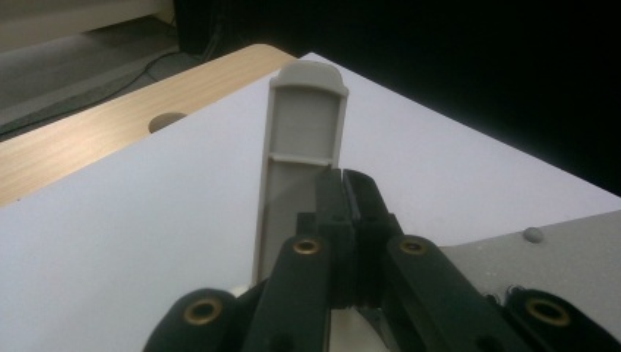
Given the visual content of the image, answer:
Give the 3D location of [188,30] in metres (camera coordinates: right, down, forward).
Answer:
(-0.574, -0.684, 1.481)

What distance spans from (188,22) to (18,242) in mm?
1477

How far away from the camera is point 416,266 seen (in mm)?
66

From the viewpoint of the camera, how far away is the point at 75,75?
1493 mm

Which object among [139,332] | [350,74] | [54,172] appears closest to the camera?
[139,332]

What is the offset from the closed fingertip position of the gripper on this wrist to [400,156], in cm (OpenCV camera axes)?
(9.3, -3.0, 25.1)

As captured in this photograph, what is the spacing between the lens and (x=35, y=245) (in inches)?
9.02

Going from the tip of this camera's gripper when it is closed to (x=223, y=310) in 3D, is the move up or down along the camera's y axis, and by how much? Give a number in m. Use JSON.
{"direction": "down", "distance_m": 0.017}

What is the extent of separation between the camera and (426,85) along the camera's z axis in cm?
56.0

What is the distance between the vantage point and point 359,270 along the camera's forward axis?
0.081 m

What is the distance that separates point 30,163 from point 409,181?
379 millimetres

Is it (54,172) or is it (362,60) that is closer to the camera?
(54,172)

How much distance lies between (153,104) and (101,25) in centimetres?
139.4

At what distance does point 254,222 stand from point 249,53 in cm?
35.1

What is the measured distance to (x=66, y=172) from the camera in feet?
1.007

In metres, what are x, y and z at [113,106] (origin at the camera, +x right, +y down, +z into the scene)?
(-0.239, -0.085, 0.383)

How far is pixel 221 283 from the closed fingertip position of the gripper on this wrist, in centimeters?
15.6

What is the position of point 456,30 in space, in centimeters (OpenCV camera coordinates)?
(23.0, -23.1, 50.0)

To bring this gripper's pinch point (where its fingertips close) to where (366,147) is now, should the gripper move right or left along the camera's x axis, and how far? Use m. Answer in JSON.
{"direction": "right", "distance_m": 0.055}

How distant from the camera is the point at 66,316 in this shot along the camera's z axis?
7.94 inches

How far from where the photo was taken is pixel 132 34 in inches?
71.88

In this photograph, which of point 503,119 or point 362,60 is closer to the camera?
point 503,119

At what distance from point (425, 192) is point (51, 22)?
1.610 meters

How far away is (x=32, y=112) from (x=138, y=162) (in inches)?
55.67

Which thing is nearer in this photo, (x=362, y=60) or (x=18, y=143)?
(x=18, y=143)

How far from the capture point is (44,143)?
1.076ft

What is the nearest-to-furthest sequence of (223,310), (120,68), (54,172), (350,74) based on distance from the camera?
1. (223,310)
2. (54,172)
3. (350,74)
4. (120,68)
